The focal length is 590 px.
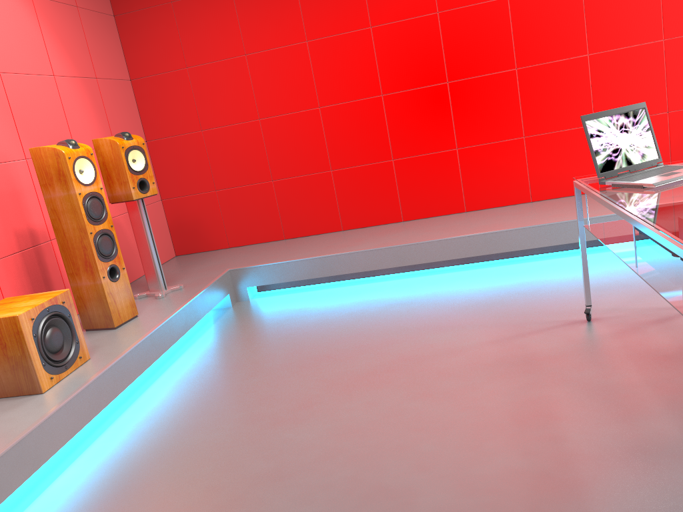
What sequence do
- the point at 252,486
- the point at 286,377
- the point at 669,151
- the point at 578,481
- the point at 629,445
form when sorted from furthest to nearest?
the point at 669,151 > the point at 286,377 > the point at 252,486 > the point at 629,445 > the point at 578,481

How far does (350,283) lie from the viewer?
13.9 ft

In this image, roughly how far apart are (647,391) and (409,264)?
2037mm

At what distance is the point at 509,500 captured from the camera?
1705 mm

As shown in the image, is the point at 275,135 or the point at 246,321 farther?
the point at 275,135

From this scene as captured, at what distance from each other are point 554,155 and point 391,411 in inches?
113

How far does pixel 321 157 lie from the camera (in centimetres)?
473

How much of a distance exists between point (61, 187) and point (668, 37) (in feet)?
13.3

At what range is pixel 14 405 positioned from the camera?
2455mm

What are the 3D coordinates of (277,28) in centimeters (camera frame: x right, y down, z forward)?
(-49, -174, 453)

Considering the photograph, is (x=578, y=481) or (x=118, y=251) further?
(x=118, y=251)

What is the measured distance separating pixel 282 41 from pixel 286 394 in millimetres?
2965

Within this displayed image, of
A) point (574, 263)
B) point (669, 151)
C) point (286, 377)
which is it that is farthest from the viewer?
point (669, 151)

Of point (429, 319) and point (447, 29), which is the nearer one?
point (429, 319)

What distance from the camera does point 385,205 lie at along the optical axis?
15.6 feet

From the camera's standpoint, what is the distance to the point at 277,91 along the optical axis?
465 cm

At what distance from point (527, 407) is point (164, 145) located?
12.4 feet

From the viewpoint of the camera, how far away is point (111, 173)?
3.67 m

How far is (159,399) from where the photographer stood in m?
2.87

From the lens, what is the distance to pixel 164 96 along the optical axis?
4808 mm

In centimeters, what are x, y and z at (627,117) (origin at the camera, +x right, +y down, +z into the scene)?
(119, -58, 245)

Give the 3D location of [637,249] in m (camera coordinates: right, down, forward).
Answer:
(1.09, -0.02, 2.18)

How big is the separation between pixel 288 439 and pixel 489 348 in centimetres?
104
